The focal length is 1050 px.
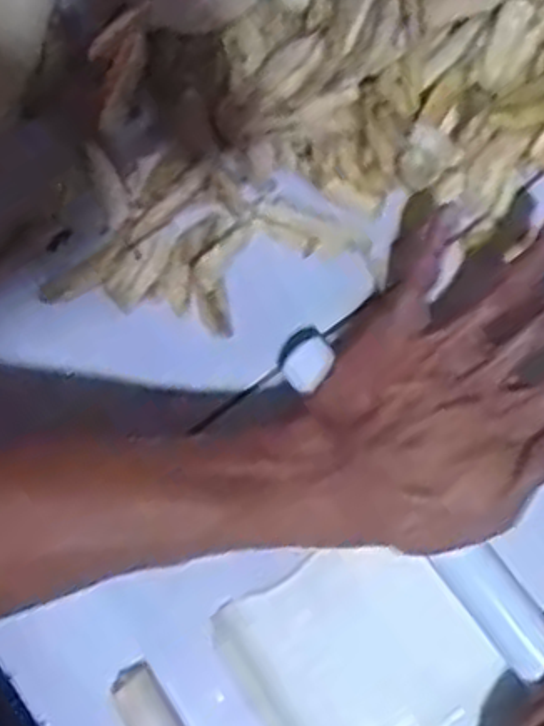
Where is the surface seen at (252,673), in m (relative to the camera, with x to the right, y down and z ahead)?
(-0.009, 0.141, 0.495)

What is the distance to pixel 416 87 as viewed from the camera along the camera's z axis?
1.606ft

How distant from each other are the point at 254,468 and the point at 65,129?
0.215 meters

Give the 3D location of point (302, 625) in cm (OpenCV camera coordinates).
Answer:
(1.4, 12.0, 50.0)

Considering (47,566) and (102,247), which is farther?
(102,247)

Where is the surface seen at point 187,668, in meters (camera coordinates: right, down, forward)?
(-0.039, 0.138, 0.492)

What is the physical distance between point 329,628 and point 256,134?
23.3 centimetres

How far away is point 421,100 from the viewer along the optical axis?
49.1 centimetres

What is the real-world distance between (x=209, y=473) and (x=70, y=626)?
121 mm

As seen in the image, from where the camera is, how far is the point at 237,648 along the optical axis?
1.626ft

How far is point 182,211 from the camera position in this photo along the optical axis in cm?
51.4

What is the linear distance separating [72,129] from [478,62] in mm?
203

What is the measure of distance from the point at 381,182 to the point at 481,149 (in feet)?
0.171

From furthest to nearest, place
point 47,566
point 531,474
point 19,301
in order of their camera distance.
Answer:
point 19,301, point 531,474, point 47,566

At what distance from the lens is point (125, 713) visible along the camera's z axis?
48.5 cm

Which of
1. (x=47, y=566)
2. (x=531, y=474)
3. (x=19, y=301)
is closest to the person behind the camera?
(x=47, y=566)

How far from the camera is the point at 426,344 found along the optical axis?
471mm

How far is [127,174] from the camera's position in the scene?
524mm

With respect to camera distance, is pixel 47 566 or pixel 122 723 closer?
pixel 47 566

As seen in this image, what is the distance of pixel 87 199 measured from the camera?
0.524m

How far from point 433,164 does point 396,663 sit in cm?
23.4

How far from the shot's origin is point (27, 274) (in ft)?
1.702
